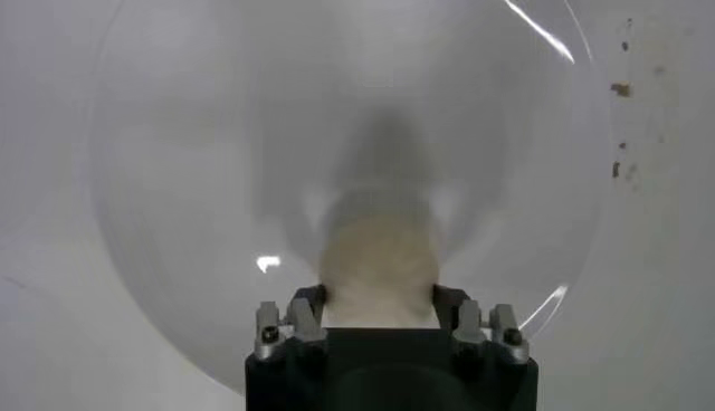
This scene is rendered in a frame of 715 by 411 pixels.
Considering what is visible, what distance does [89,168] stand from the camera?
0.209m

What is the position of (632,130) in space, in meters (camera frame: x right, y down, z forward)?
(0.195, -0.055, 0.260)

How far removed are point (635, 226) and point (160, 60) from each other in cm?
34.0

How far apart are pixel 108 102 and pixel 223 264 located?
0.378 ft

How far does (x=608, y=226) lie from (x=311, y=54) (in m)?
0.242

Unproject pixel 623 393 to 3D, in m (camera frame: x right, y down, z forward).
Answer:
(0.201, 0.143, 0.278)

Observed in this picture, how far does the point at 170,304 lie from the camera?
0.221 metres

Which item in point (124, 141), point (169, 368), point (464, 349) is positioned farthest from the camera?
point (169, 368)

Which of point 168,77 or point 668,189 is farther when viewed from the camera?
point 668,189

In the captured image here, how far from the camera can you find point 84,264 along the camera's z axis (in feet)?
0.771

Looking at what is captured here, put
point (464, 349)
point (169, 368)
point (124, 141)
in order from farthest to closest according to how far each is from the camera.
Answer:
point (169, 368), point (124, 141), point (464, 349)

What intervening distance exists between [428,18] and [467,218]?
133 mm

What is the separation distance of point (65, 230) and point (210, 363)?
0.419ft

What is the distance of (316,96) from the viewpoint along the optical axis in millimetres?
234

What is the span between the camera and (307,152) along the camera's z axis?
0.777 feet

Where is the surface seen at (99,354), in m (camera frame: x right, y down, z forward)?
(-0.174, 0.098, 0.240)

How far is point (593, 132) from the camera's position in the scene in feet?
0.810

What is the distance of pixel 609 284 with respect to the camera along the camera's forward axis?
269 mm

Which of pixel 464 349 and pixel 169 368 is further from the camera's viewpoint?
pixel 169 368

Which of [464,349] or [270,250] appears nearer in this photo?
[464,349]

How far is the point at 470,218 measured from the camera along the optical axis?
25.1cm

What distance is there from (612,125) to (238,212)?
10.50 inches

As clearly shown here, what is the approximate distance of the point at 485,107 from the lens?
0.801 ft
